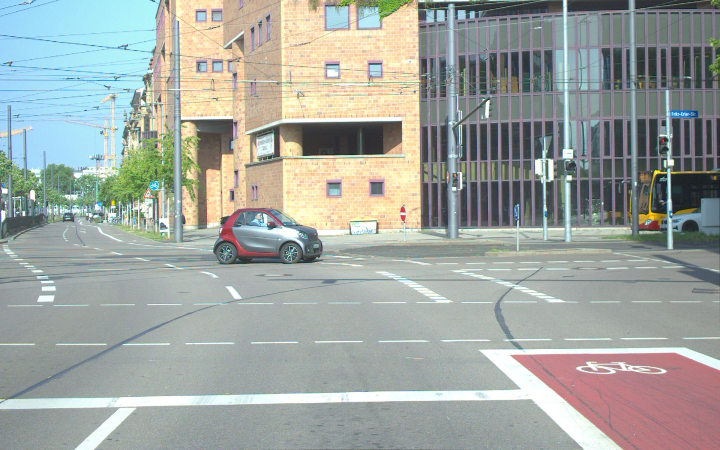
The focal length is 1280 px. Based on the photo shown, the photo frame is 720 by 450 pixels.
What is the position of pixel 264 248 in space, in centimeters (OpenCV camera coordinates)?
(-256, 76, 3514)

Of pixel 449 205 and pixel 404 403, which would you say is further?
pixel 449 205

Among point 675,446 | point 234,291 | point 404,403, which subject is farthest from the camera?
point 234,291

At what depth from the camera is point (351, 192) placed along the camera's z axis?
72306 mm

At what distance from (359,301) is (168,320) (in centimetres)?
448

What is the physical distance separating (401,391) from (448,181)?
6196 centimetres

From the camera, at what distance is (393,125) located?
74.8m

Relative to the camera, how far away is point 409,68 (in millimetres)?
72142

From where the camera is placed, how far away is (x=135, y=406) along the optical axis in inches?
380

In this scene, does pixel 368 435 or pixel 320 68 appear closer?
pixel 368 435

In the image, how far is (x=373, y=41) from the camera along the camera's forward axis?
7220 cm

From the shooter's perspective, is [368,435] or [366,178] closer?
[368,435]

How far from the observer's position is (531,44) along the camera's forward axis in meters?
69.8

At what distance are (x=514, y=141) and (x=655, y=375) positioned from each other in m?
59.2

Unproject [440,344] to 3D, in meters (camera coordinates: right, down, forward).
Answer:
(0.91, 1.35, 14.15)

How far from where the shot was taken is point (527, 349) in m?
13.6

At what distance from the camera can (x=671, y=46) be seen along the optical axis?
68420 millimetres

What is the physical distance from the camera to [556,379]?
11.2 meters

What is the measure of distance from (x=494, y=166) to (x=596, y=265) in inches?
1670

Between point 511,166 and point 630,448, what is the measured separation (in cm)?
6283

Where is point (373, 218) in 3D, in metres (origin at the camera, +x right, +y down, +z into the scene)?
(0.88, -0.09, 71.01)

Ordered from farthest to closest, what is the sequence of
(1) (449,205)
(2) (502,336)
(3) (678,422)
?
(1) (449,205), (2) (502,336), (3) (678,422)

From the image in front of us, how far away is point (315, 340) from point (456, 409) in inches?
194
